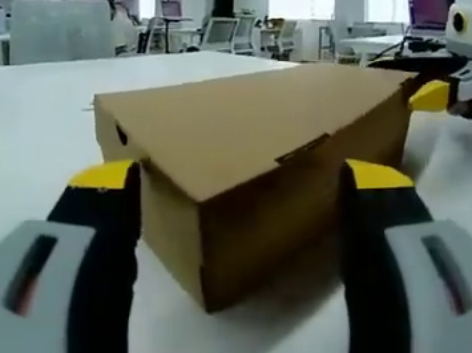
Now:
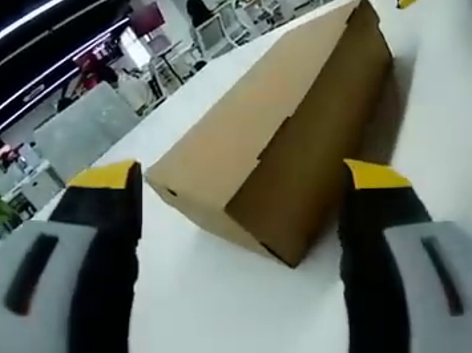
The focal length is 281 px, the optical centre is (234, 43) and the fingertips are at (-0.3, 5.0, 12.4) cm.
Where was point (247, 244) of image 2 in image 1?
[169, 259]
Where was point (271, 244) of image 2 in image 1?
[211, 272]
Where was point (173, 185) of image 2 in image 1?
[128, 125]
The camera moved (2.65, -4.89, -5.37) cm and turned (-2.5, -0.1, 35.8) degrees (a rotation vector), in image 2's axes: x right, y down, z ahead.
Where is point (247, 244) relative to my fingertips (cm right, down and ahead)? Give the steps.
In image 1: (169, 259)
Lens distortion: too large to triangulate
Estimated depth ≈ 18.3 cm
Right of the camera ≈ 1.1 cm
Down from the camera ≈ 16.3 cm
From the fingertips = (right, down, depth) - fingertips = (1.1, 16.3, 18.3) - (-0.3, 5.0, 12.4) = (1.4, 11.3, 5.9) cm
Would closing now pinch that exact spot? no
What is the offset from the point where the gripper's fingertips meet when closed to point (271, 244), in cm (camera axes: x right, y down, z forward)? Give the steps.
In image 1: (211, 272)
Lens distortion: too large to triangulate
Estimated depth ≈ 15.4 cm
Right of the camera ≈ 2.6 cm
Down from the camera ≈ 13.8 cm
From the fingertips = (right, down, depth) - fingertips = (2.6, 13.8, 15.4) - (-0.3, 5.0, 12.4) = (2.9, 8.8, 3.0) cm
Would closing now pinch that exact spot? no
